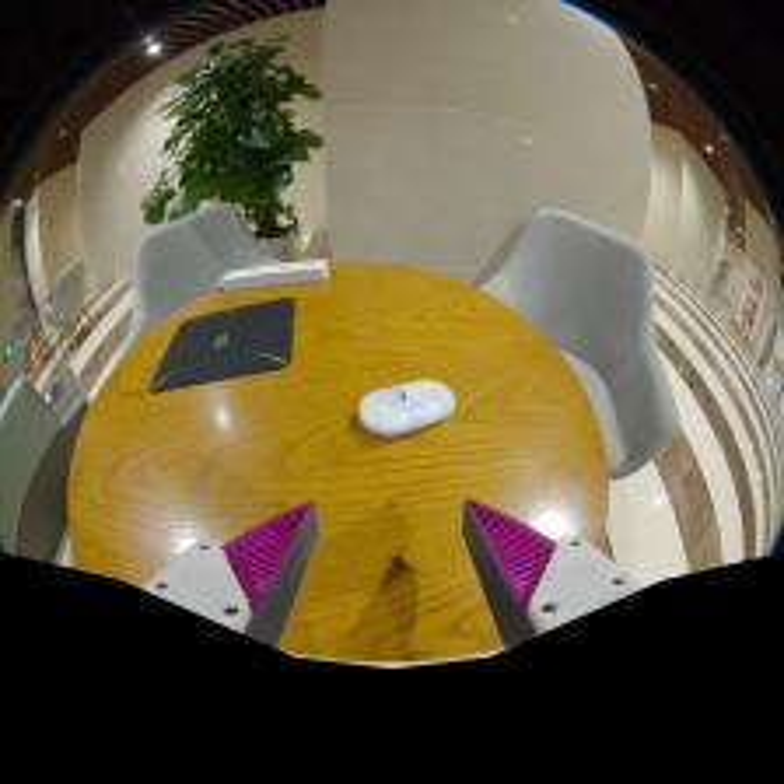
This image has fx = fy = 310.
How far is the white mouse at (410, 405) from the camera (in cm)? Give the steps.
Physical size ≈ 10.3 cm
Edge pixels: (361, 422), (450, 392)
Size in pixels = √((450 − 361)² + (422 − 392)²) = 94 px
Distance from the camera = focal length × physical size / size in pixels = 310 × 10.3 / 94 = 34.0 cm
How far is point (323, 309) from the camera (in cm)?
49.5
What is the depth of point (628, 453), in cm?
61.8
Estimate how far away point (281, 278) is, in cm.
56.4
